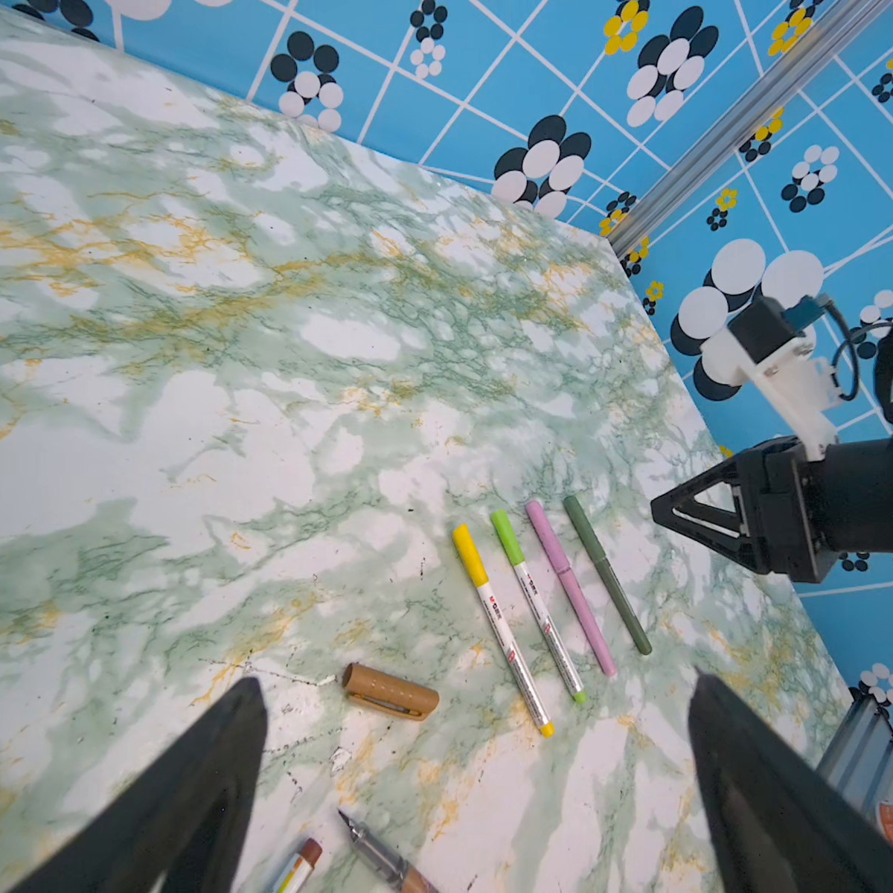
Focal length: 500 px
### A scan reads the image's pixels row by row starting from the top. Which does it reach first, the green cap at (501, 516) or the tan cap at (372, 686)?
the green cap

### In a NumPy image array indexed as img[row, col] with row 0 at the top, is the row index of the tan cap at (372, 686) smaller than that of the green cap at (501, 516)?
no

